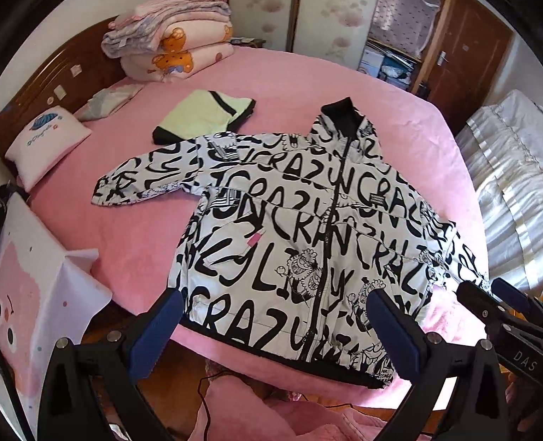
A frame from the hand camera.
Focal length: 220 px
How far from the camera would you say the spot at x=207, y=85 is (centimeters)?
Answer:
90.2 centimeters.
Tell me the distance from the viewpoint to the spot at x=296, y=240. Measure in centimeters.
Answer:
46.2 centimeters.
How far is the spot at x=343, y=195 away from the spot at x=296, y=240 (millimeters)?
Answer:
200 millimeters.
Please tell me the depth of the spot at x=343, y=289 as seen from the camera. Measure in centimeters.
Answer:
40.9 centimeters.
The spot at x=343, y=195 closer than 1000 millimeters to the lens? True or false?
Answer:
True.
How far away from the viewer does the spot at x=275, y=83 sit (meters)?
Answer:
0.925 meters.
